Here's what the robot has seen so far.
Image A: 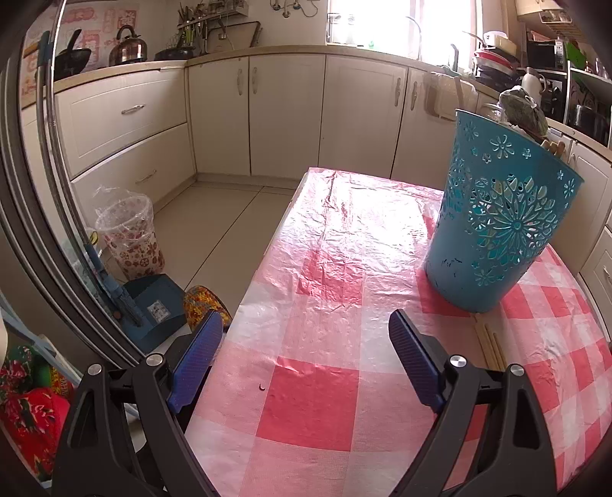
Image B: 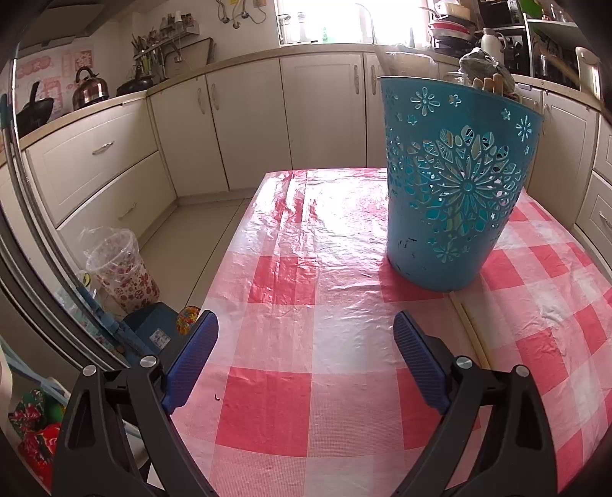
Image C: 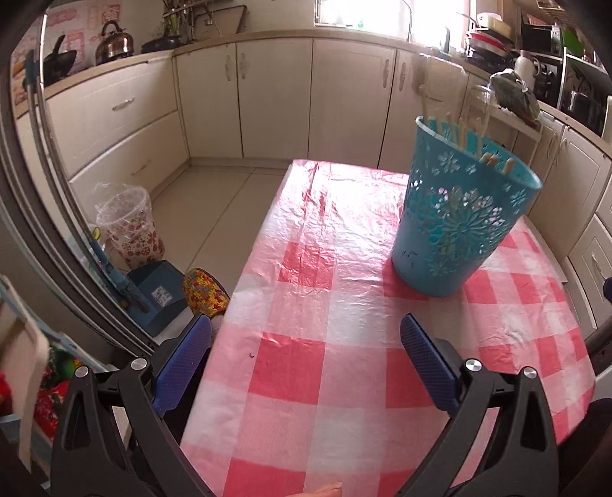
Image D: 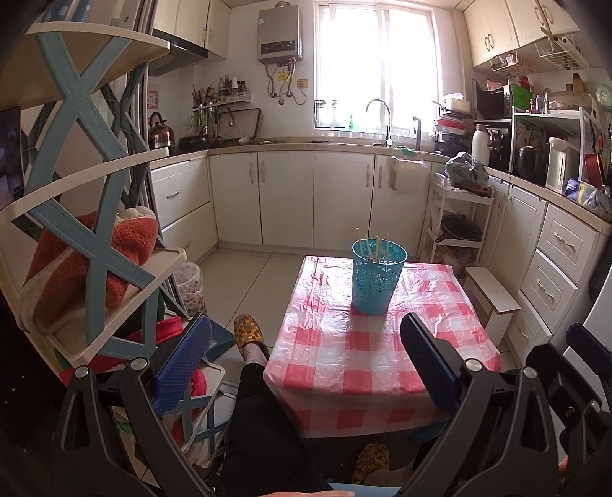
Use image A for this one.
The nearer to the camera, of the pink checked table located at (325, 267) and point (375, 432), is point (375, 432).
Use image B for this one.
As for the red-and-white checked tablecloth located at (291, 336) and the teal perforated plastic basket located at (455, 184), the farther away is the red-and-white checked tablecloth.
